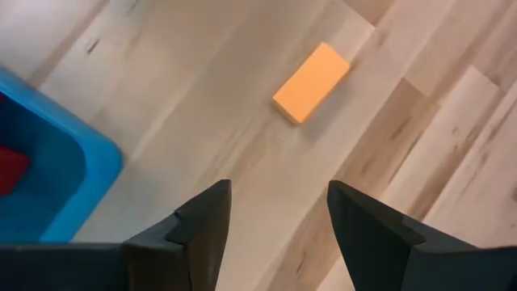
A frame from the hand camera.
1. Suppose the red block at (14, 162) and the orange block at (302, 93) swapped spots. In the image, which side of the orange block at (302, 93) would the red block at (14, 162) then be on: left or right?
Right
2. Should a planner that only sees the left half of the picture be able to grasp the red block at (14, 162)?
Yes
3. Compared with the orange block at (302, 93), does the red block at (14, 162) have more room between it and the photo's top edge?
Yes
4. A scan reads the image's pixels row by row starting from the top. Which does it reach first, the orange block at (302, 93) or the red block at (14, 162)?
The orange block
